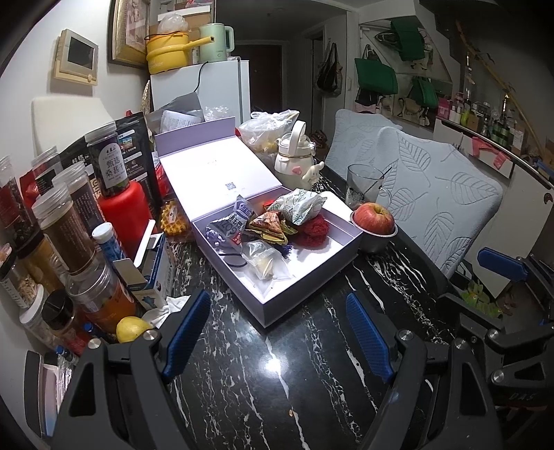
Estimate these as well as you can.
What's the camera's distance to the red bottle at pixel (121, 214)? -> 27.6 centimetres.
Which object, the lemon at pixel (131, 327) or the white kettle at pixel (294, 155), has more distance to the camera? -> The white kettle.
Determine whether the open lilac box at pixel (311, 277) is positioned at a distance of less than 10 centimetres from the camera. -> No.
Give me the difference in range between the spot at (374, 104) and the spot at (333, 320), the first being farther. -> 130.6 centimetres.
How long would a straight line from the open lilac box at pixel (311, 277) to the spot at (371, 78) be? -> 198.4 centimetres.
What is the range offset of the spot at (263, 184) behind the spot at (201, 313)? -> 36.1 centimetres.
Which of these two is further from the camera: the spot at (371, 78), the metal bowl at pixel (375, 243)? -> The spot at (371, 78).
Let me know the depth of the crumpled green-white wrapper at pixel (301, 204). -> 35.9 centimetres.
